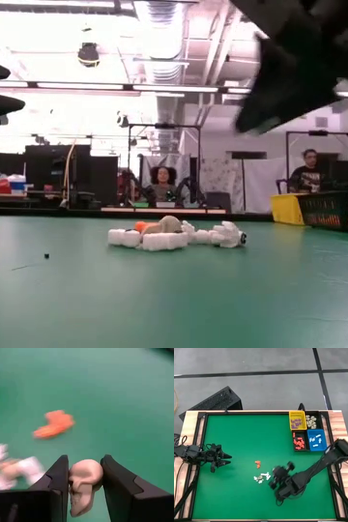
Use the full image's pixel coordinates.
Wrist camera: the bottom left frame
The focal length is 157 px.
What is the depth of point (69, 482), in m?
0.09
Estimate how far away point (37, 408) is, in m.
0.27
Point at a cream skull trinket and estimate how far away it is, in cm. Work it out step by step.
Position in the image: (83, 484)
Edge pixels: (86, 459), (86, 512)
Span in pixels = 512 - 459 = 53 px
Real span ~ 2.8 cm
Depth = focal length * real span / span in pixels = 157 * 2.8 / 53 = 8.3 cm
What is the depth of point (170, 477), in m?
0.22
